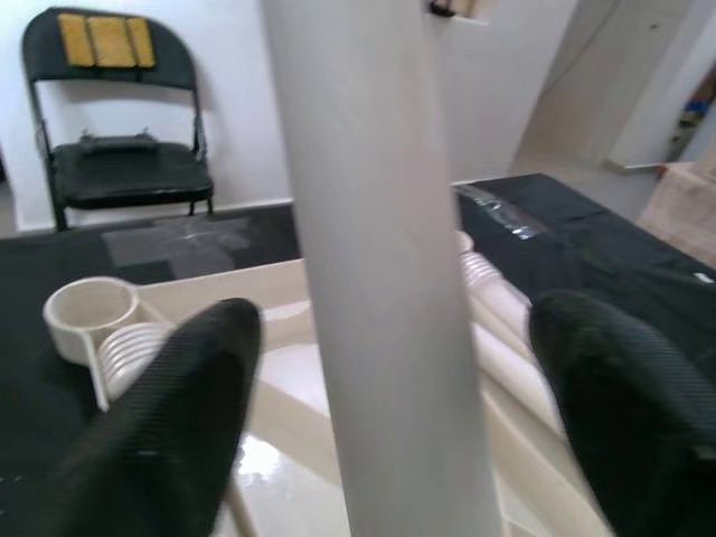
I'd like to know the distance between the tube at (x=369, y=280) and point (x=421, y=414). Use inches.
Answer: 1 inch.
Let me know whether the tube at (x=369, y=280) is farther from the camera than 6 inches.
Answer: No.
Compute the depth of point (x=218, y=399) in camera coordinates. Use inches.
Answer: 3 inches.
Compute the depth of point (x=391, y=95) in camera coordinates. Use inches.
Answer: 4 inches.
Depth estimate for point (x=630, y=293), please. Use inches.
Answer: 21 inches.
